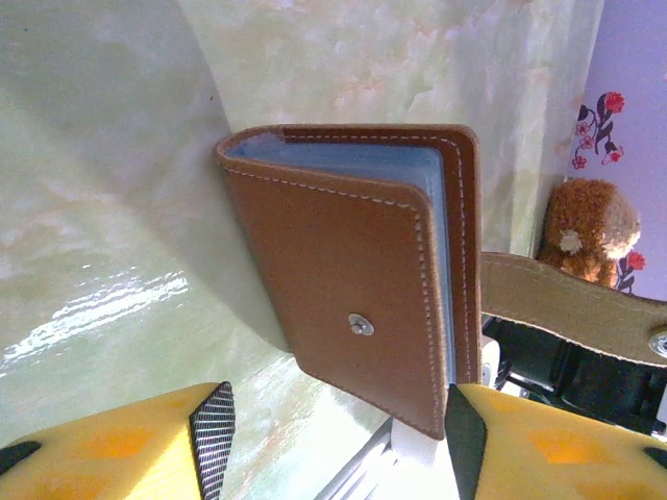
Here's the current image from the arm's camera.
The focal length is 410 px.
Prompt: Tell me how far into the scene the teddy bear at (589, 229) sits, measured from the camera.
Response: The teddy bear at (589, 229) sits about 47.5 cm away.

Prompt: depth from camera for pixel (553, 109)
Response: Estimated at 42.1 cm.

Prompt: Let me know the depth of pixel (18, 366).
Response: It's roughly 10.0 cm from the lens.

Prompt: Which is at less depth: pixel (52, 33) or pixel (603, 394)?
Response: Pixel (52, 33), I think.

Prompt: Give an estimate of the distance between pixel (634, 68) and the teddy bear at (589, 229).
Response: Around 26.9 cm.

